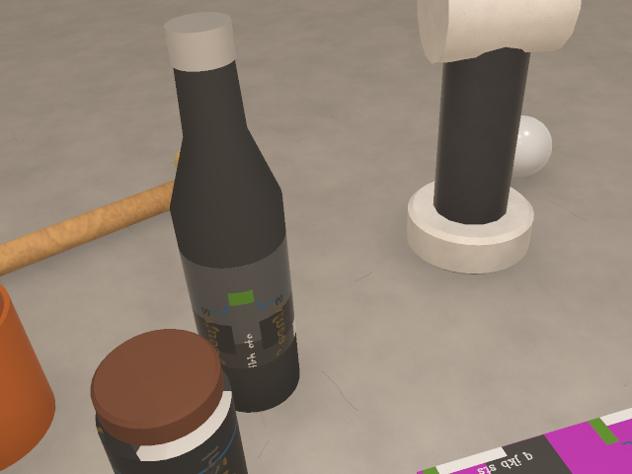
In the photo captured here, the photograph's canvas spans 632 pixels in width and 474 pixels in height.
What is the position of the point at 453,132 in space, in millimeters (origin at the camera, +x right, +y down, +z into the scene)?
(97, -73, 438)

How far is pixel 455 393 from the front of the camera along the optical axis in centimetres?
38.8

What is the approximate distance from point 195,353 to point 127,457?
0.166 feet

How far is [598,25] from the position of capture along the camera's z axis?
0.925 meters

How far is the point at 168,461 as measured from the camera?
0.830ft

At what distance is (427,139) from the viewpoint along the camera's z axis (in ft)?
2.177

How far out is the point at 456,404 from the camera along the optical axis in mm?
381

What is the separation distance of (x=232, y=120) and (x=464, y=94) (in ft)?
0.636

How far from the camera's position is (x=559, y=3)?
37.3cm

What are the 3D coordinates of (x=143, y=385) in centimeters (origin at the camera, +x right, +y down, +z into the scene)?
(-7.3, 6.3, 25.8)

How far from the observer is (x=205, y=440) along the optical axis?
0.849 ft

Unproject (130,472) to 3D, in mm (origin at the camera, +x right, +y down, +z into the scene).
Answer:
(-79, 100, 260)

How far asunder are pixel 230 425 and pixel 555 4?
30.3 cm

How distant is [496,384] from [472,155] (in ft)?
0.515

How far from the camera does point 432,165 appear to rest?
2.029ft

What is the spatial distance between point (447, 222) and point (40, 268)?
33.8 centimetres

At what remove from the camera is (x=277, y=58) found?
894 mm
